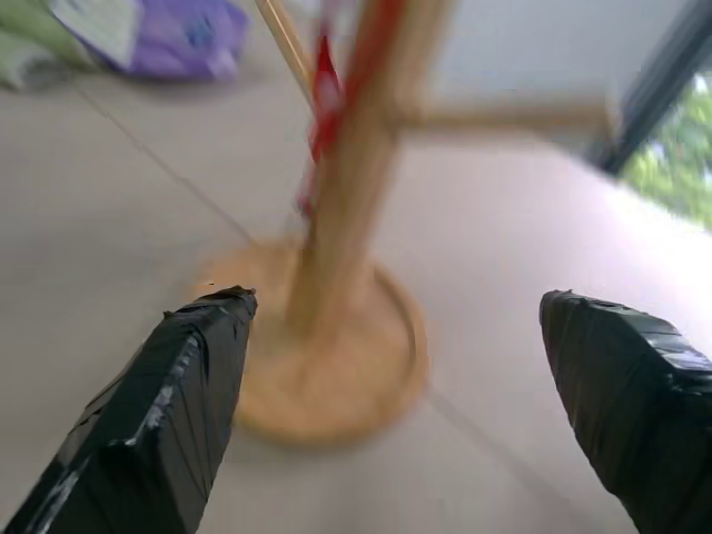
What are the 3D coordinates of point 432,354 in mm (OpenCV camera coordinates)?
(45, 48, 241)

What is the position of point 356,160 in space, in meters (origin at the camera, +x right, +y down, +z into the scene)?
(0.002, -0.036, 0.150)

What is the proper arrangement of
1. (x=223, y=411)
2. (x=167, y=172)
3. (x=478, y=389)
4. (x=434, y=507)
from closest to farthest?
(x=223, y=411) → (x=434, y=507) → (x=478, y=389) → (x=167, y=172)

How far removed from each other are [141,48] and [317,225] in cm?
24.2

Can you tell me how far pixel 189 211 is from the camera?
0.906ft

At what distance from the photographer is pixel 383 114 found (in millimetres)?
136

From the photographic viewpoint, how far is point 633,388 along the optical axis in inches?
2.68

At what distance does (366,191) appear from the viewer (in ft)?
0.532

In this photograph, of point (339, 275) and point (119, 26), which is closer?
point (339, 275)

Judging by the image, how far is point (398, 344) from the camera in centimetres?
23.0

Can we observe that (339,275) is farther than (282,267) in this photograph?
No

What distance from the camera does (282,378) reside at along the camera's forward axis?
19.8cm

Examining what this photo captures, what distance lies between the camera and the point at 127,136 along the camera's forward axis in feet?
1.047

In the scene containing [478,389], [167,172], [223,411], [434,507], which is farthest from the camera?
[167,172]

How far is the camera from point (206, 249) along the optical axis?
257 mm

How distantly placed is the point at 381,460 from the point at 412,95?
15.1 centimetres

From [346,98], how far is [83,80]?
0.327 meters

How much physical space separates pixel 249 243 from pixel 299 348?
3.44 inches

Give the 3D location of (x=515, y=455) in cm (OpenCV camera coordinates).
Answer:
(8.0, 9.0, 20.9)

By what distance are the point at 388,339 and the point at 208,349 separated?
0.165 m

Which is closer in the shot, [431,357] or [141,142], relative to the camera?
[431,357]

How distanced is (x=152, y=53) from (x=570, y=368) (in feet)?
1.162

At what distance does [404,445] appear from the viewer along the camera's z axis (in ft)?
0.662
